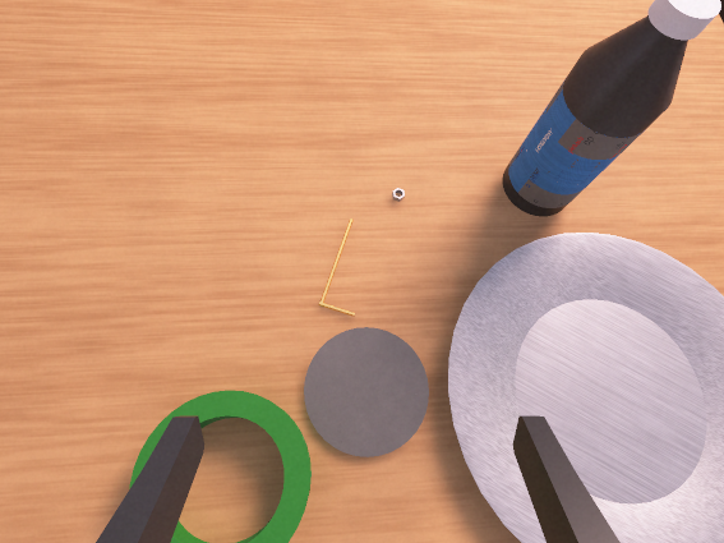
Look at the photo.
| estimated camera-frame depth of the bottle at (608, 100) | 10 inches |
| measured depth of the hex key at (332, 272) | 14 inches |
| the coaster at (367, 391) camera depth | 13 inches |
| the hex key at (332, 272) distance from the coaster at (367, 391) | 4 inches |
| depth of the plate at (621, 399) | 13 inches |
